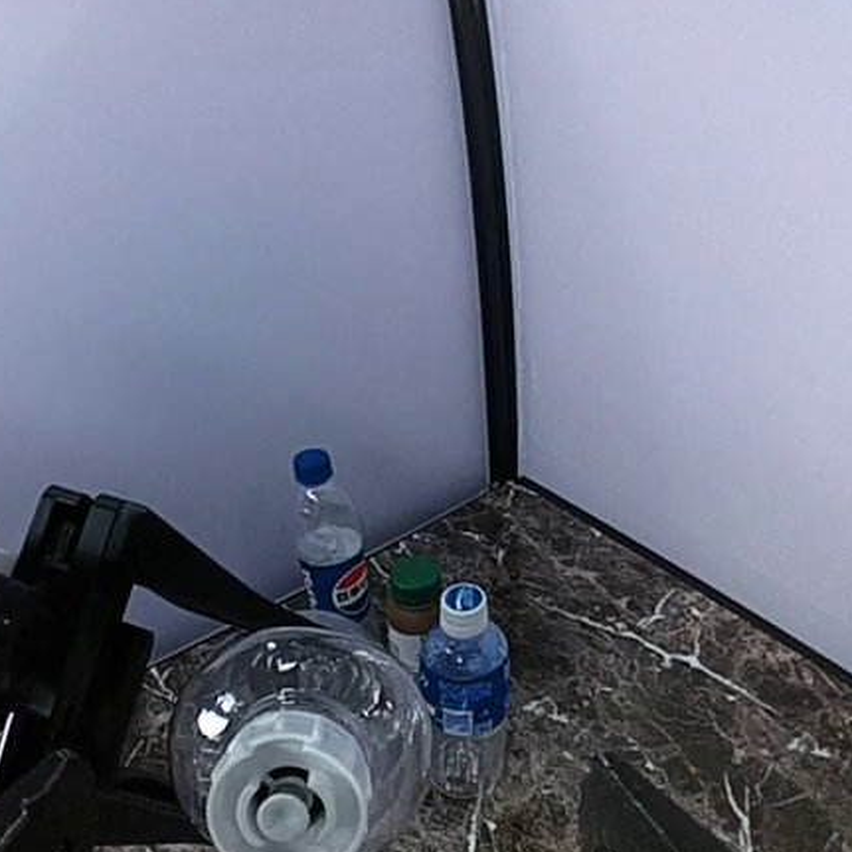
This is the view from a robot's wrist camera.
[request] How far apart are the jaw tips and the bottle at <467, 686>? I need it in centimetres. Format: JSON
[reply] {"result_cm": 35.7}
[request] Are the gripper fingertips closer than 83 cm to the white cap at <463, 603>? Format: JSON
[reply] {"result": true}
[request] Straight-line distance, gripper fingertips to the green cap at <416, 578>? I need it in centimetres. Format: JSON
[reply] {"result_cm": 41.3}
